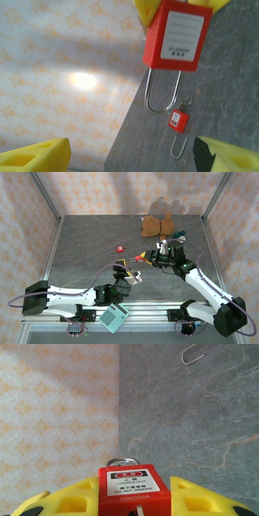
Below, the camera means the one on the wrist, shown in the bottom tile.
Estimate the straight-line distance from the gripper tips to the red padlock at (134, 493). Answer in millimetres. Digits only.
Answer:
7
